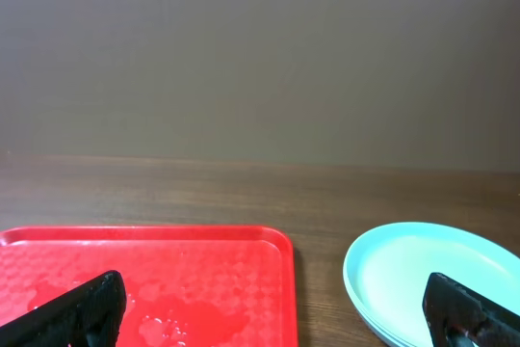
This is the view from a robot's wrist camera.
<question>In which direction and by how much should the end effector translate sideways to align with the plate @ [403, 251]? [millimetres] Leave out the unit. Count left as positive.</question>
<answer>-151</answer>
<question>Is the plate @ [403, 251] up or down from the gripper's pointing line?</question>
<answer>down</answer>
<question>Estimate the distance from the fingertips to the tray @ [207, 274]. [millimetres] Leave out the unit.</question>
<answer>280</answer>
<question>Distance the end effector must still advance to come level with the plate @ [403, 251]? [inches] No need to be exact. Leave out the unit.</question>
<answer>9</answer>
